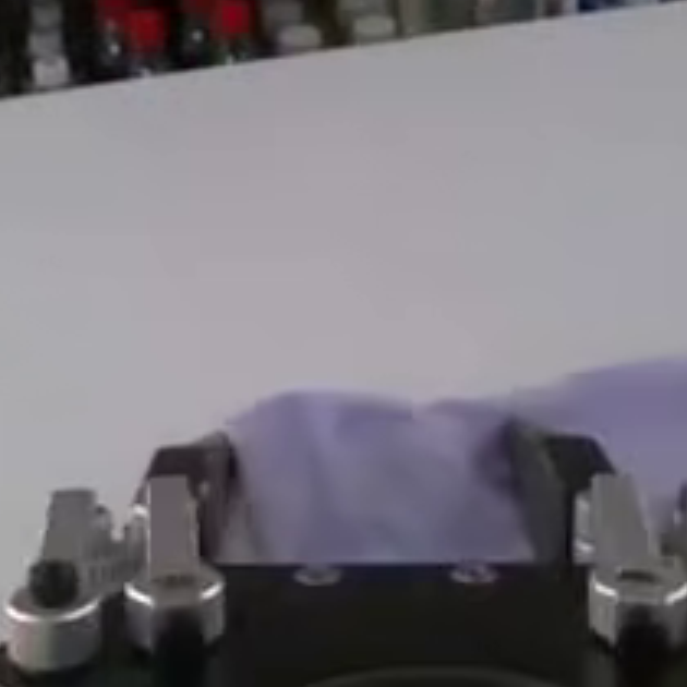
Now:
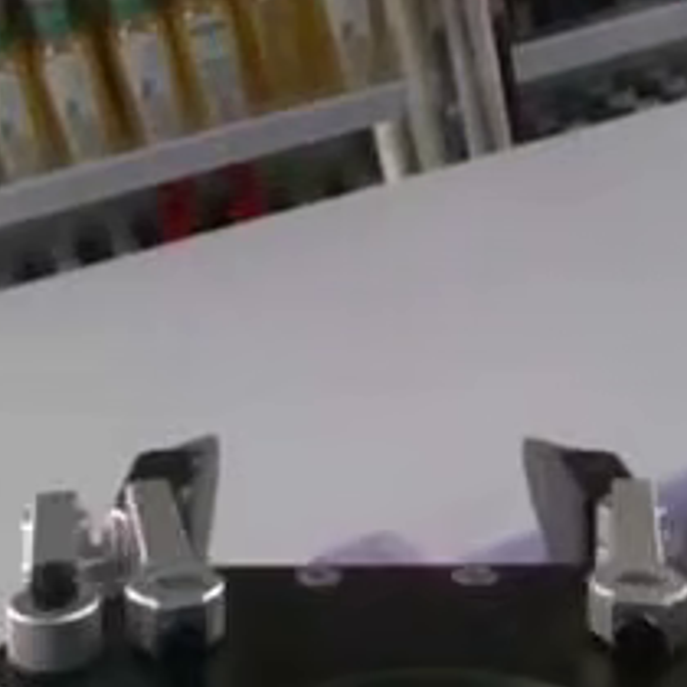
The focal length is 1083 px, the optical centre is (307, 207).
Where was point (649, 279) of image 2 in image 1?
out of view
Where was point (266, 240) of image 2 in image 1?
[332, 110]
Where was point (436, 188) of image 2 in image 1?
[582, 61]
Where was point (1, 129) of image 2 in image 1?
out of view
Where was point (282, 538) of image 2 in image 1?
out of view
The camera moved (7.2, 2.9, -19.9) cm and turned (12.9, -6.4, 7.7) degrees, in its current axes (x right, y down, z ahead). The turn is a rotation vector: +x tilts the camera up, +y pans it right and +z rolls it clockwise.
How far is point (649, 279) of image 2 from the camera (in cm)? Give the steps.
Same point in image 1: out of view, so can't triangulate
Depth ≈ 43.7 cm
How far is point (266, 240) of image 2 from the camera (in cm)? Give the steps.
Same point in image 1: (332, 110)
Lens distortion: small
Corrected for the turn = (332, 110) rotated by (-12.9, 6.4, -7.7) degrees = (458, 344)
Disparity in x = 458 − 266 = 192 px
Pixels from centre = 458 − 307 = 151 px
Depth = (focal length × move right − pixels from centre × move ahead) / disparity = (1083 × 7.2 − 151 × (-19.9)) / 192 = (7797.6 − (-3004.9)) / 192 = 10802.5 / 192 = 56.3 cm
